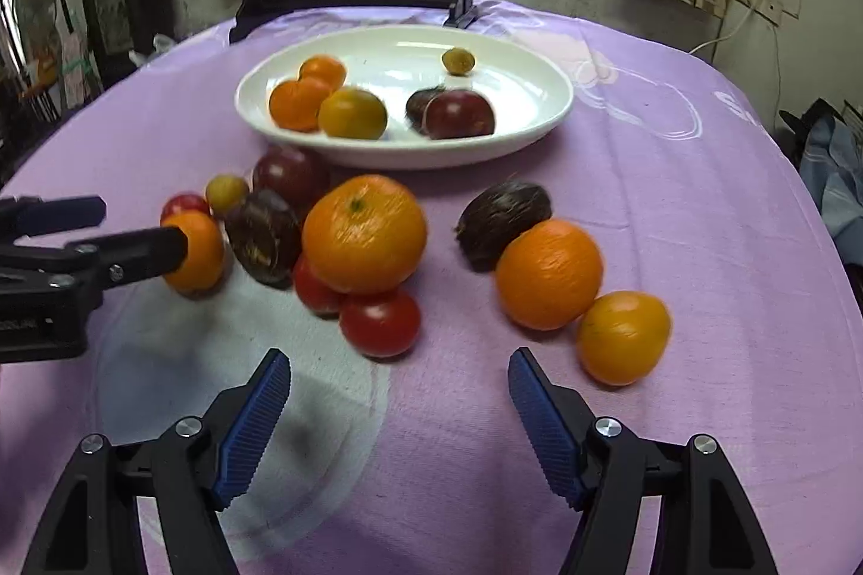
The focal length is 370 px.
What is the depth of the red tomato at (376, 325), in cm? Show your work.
Actual span ≈ 3.0 cm
Edges: (341, 330), (421, 319)
Span in pixels = √((421 − 341)² + (330 − 319)²) = 81 px
Distance from the camera = focal length × actual span ÷ span in pixels = 370 × 3.0 ÷ 81 = 13.7 cm
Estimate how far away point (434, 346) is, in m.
0.145
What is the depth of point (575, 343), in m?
0.142
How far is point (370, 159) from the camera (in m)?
0.180
